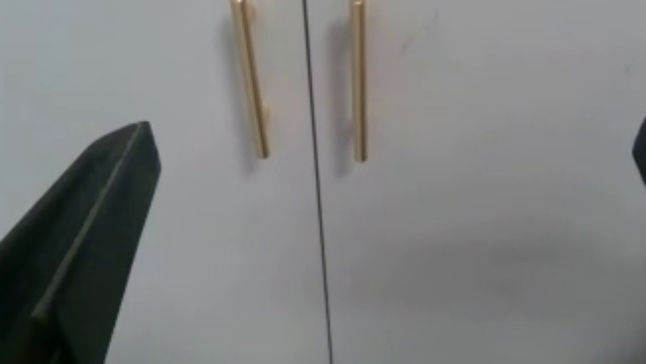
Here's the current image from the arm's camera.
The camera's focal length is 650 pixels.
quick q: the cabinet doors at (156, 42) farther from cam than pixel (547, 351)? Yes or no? no
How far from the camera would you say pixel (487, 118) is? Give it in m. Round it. 0.51 m
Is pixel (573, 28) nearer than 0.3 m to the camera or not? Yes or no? no
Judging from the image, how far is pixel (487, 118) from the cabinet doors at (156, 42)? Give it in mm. 259 mm
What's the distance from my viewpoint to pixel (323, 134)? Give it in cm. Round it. 53 cm
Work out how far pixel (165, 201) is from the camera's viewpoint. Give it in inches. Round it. 24 in
